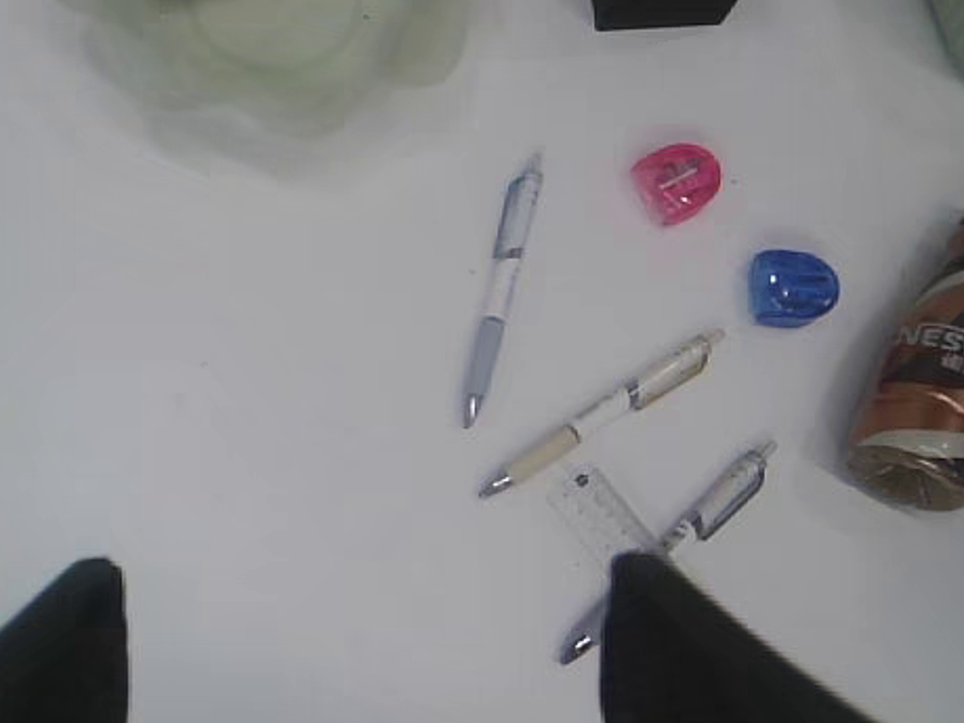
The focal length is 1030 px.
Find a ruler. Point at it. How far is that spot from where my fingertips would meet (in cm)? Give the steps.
Where the fingertips would meet: pixel (365, 631), depth: about 12.0 cm
Ruler: pixel (589, 503), depth: about 48.7 cm
Forward = object depth - fingertip depth = 48.7 - 12.0 = 36.7 cm
Right of the fingertips: about 11.2 cm
Down from the fingertips: about 3.6 cm
Distance = sqrt(forward^2 + right^2 + down^2) = sqrt(36.7^2 + 11.2^2 + 3.6^2) = 38.5 cm
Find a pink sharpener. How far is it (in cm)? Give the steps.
Position in the image: (677, 177)
Edges: (646, 200), (715, 160)
Size in pixels = sqrt((715 - 646)^2 + (200 - 160)^2) = 80 px
Real size: about 3.9 cm
Depth = focal length * real size / size in pixels = 1030 * 3.9 / 80 = 50.2 cm
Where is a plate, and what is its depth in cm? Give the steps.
Position in the image: (366, 5)
Edges: (66, 5), (471, 5)
Size in pixels = 471 - 66 = 405 px
Real size: about 19.5 cm
Depth = focal length * real size / size in pixels = 1030 * 19.5 / 405 = 49.6 cm
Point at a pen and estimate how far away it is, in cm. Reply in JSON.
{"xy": [524, 192], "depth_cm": 52.2}
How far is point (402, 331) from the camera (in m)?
0.506
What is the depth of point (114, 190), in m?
0.516
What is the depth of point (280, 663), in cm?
46.0
